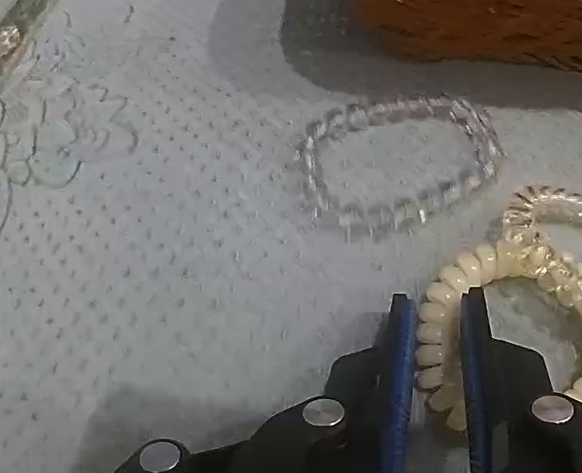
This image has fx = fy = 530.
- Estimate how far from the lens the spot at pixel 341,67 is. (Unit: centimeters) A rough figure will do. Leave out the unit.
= 19
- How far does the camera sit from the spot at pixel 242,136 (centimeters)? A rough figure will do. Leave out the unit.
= 17
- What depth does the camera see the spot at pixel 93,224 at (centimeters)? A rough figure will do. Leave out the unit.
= 16
